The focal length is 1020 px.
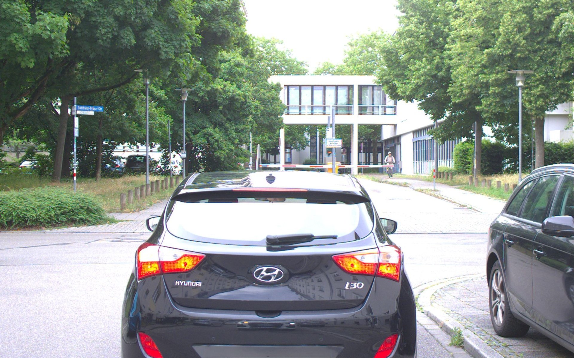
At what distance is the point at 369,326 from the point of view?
574cm

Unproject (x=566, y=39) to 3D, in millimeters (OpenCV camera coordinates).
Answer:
(11381, -5484, 41462)

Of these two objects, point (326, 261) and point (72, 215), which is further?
point (72, 215)

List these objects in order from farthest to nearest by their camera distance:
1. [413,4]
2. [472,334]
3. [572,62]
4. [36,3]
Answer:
[413,4] > [572,62] > [36,3] > [472,334]

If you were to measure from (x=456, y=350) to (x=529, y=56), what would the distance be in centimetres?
3505

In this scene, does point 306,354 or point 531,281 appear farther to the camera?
point 531,281

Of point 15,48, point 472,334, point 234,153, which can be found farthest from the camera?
point 234,153

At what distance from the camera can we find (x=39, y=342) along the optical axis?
880cm

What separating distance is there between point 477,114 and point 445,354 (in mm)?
43797

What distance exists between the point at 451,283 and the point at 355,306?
8.07 m

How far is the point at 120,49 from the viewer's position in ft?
103

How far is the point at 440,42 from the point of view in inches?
1999

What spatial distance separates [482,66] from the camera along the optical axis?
4292 centimetres

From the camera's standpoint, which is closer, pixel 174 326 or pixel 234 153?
pixel 174 326

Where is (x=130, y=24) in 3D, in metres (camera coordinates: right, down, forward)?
(-4.36, -4.23, 28.95)

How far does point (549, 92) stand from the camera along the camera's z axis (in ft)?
135

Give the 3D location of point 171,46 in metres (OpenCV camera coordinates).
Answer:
(-3.30, -3.71, 29.74)

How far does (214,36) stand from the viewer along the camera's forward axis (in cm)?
3599

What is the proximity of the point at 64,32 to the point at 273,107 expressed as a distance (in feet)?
126

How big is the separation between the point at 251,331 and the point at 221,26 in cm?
3005

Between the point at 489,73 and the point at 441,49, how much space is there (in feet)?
21.0

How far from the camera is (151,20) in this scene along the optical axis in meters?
29.1

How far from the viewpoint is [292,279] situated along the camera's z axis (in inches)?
220
